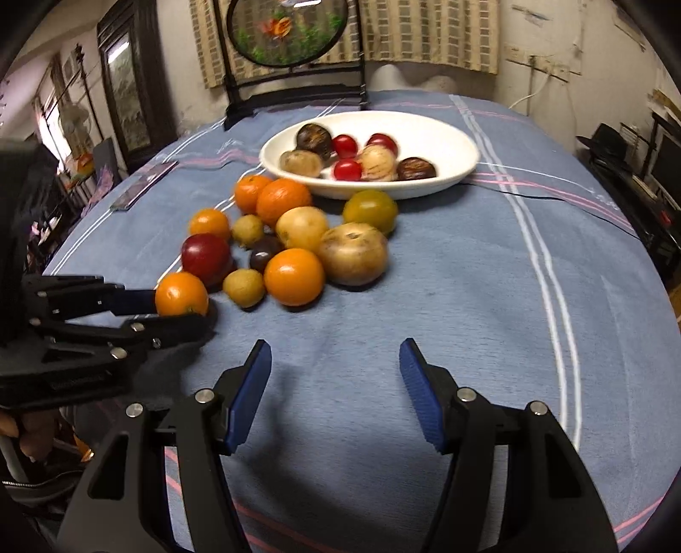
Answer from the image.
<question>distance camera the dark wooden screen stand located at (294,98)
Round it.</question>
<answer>52 centimeters</answer>
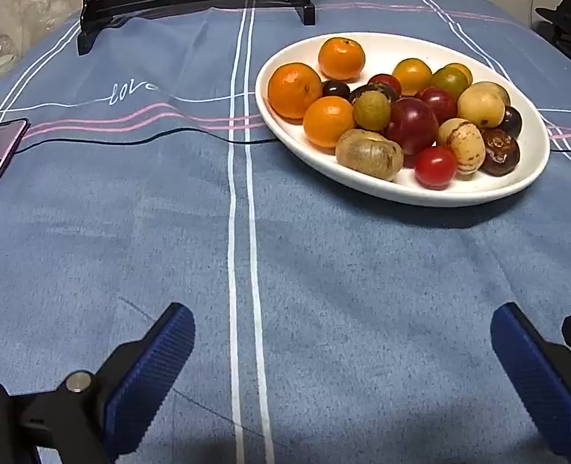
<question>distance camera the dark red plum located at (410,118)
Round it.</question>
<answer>23 centimeters</answer>
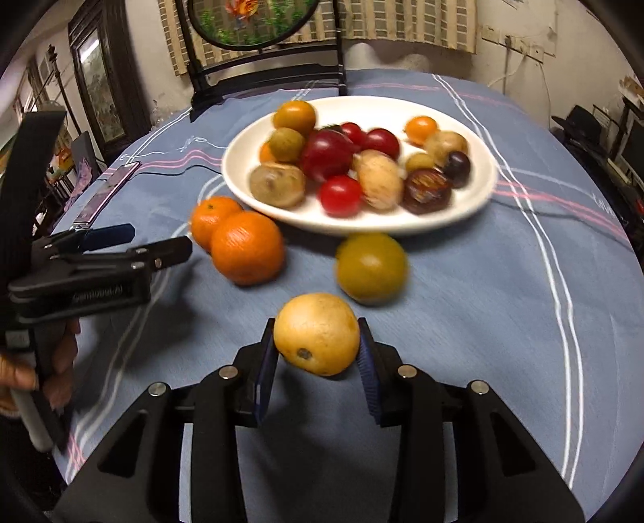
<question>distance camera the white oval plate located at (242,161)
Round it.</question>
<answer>22 centimeters</answer>
